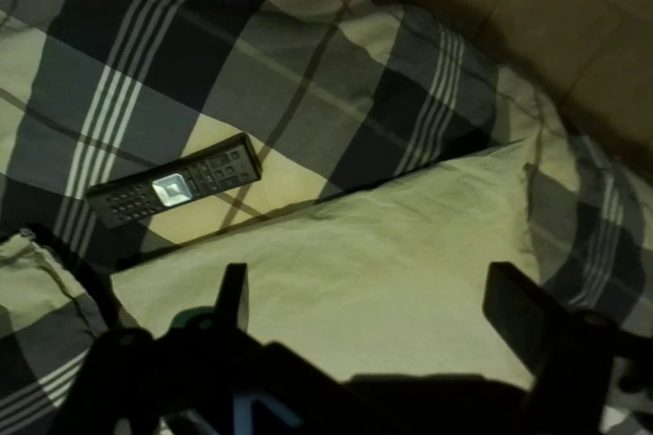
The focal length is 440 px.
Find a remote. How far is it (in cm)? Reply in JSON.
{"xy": [175, 182], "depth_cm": 47.0}
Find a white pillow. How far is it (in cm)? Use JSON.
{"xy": [410, 229], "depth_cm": 46.9}
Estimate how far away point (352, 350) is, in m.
0.517
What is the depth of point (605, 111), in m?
1.159
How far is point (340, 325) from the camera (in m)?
0.506
